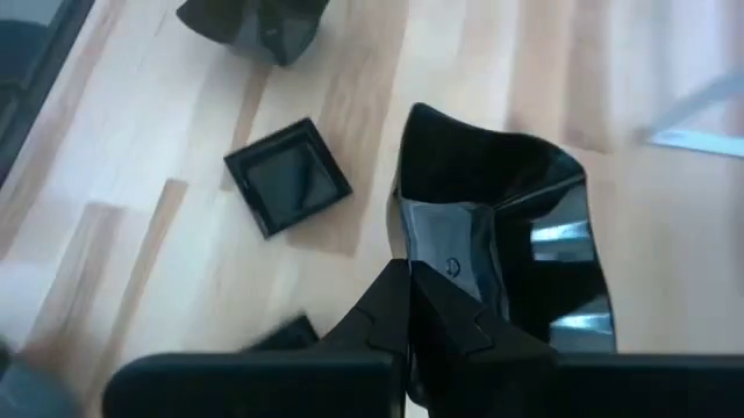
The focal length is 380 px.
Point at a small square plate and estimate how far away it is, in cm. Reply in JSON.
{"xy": [285, 172], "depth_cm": 25.3}
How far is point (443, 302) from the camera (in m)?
0.08
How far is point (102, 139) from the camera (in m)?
0.26
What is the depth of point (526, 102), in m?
0.29
